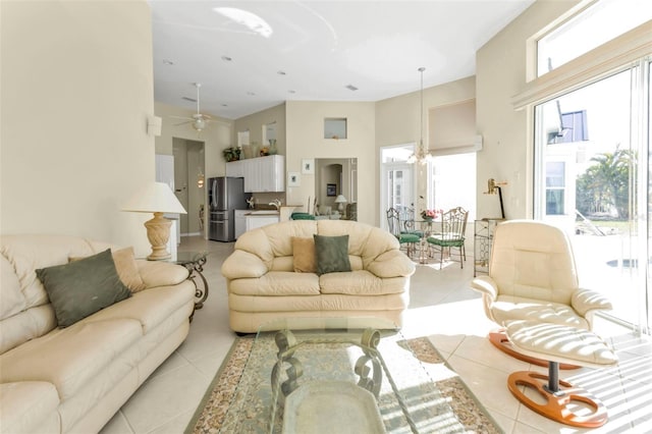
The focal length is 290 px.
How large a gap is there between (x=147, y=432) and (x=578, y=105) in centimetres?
483

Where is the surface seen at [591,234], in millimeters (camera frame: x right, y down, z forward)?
(2889, 194, 3182)

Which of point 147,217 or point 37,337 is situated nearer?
point 37,337

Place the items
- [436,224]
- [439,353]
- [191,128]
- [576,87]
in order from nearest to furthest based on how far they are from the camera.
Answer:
[439,353] → [576,87] → [436,224] → [191,128]

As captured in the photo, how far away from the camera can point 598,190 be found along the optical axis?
305 cm

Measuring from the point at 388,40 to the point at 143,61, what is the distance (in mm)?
3495

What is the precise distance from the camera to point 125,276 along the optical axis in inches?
89.3

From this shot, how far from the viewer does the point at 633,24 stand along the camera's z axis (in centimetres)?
261

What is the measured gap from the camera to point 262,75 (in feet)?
19.2

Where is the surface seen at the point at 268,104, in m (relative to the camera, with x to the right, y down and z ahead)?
(-1.49, -2.92, 7.58)

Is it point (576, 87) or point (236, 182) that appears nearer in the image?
point (576, 87)

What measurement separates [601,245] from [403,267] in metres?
2.24

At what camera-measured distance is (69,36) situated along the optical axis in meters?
2.50

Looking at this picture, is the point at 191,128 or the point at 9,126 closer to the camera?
the point at 9,126

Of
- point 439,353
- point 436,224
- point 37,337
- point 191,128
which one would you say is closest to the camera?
point 37,337

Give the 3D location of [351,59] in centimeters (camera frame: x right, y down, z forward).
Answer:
(46, -281, 522)

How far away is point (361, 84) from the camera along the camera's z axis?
627 centimetres

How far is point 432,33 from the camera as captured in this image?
14.4ft

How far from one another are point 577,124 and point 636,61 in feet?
2.80

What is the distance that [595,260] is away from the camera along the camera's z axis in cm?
320

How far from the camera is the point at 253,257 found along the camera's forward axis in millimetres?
2916

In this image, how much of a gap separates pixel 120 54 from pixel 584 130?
514 centimetres

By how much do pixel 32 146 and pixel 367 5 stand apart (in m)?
3.85
